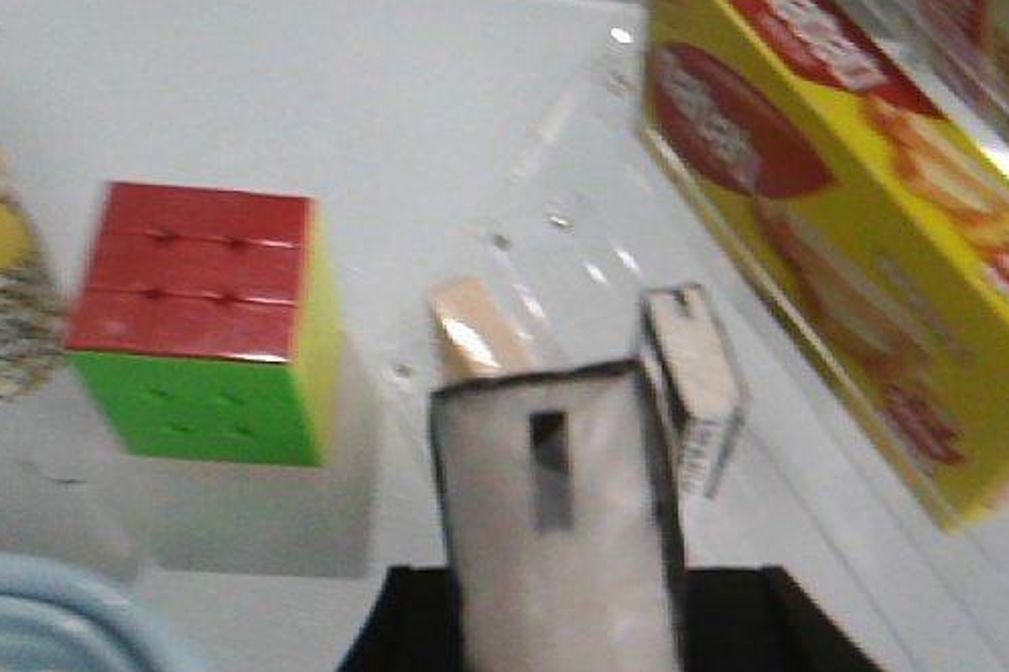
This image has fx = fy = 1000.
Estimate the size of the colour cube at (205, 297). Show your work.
Actual size ≈ 12.4 cm
Edges: (193, 458), (214, 189)
Size in pixels = √((214 - 193)² + (458 - 189)²) = 270 px
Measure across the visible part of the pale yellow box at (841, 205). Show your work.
Actual size ≈ 8.8 cm
Edges: (754, 281), (945, 117)
Size in pixels = √((945 - 754)² + (281 - 117)²) = 252 px
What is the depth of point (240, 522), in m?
0.46
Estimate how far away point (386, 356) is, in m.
0.51
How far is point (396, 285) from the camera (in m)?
0.54
